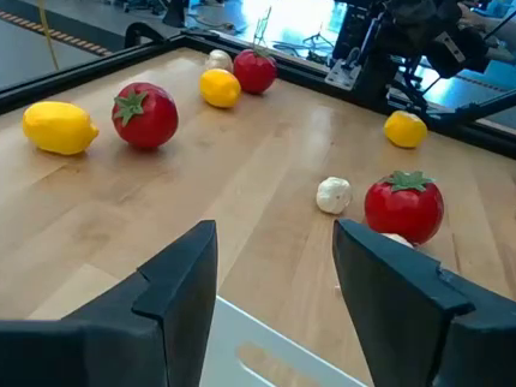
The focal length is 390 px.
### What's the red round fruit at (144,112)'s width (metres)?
0.065 m

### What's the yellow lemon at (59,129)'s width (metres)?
0.046 m

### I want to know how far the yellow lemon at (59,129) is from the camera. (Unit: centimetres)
35.7 cm

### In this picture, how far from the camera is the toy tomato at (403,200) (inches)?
13.6 in

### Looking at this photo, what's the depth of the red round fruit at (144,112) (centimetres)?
38.3 cm

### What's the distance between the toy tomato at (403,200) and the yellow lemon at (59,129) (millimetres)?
320 mm

